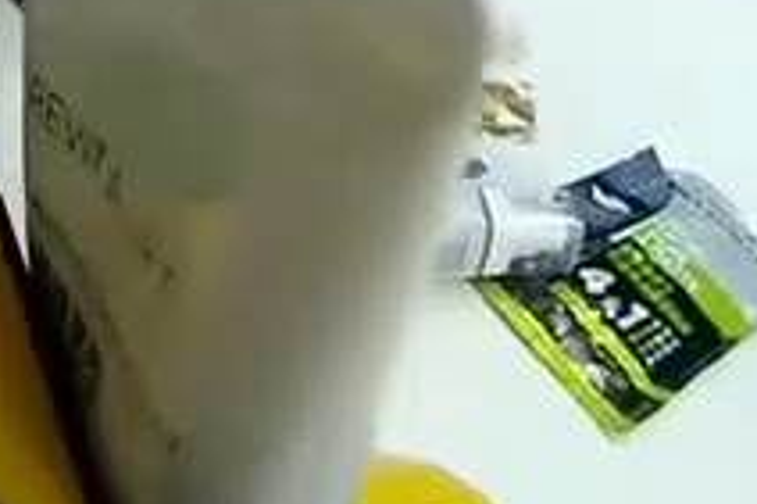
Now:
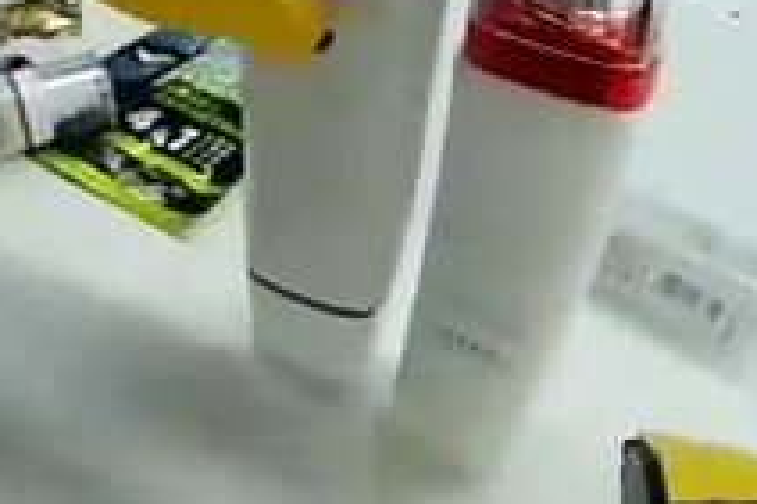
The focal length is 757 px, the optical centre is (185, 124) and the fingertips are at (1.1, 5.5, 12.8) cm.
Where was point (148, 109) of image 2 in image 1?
[601, 268]
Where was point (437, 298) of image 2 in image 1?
out of view
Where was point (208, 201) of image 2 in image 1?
[648, 406]
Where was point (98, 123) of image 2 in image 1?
[551, 270]
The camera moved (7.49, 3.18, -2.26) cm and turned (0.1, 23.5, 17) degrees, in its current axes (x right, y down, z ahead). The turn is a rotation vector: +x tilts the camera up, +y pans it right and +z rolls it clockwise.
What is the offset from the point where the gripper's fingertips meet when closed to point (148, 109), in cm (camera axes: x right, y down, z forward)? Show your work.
Same point in image 1: (601, 268)
Lens distortion: too large to triangulate
Depth by eye ~ 34.0 cm
Right of the camera = (x - centre x) * depth / focal length = (148 - 185) * 34.0 / 757 = -1.7 cm
Down from the camera = (y - centre y) * depth / focal length = (109 - 124) * 34.0 / 757 = -0.7 cm
From the fingertips = (right, down, depth) - fingertips = (-1.7, -0.7, 34.0) - (1.1, 5.5, 12.8) = (-2.8, -6.2, 21.2) cm
Would closing now pinch that exact spot? no
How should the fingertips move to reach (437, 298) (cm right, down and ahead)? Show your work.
Same point in image 1: out of view, so can't triangulate
Depth by eye ~ 16.5 cm
Right of the camera ~ 5.8 cm
Down from the camera ~ 4.0 cm
From the fingertips = (right, down, depth) - fingertips = (5.8, 4.0, 16.5) - (1.1, 5.5, 12.8) = (4.7, -1.5, 3.7) cm
Would closing now pinch that exact spot? no
